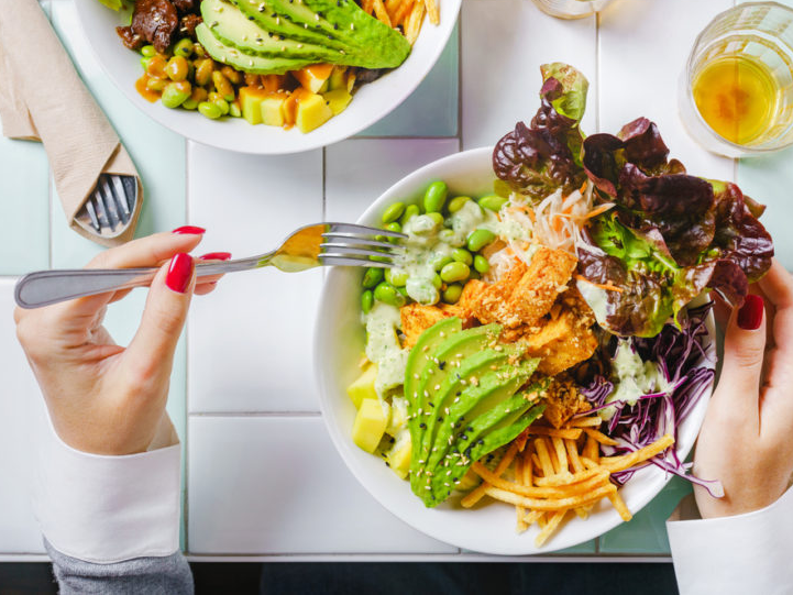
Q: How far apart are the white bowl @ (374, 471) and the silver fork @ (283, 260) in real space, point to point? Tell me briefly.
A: It's about 11.6 cm.
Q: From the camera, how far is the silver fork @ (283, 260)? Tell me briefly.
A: The camera is 44.4 cm from the silver fork @ (283, 260).
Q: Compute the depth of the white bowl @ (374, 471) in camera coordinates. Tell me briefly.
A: About 44.2 cm from the camera.
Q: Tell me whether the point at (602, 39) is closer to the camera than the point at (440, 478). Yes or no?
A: No.
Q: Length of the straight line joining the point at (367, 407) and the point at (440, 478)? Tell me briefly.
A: Close to 5.2 cm.
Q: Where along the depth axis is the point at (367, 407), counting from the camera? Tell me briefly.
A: Roughly 44.6 cm.
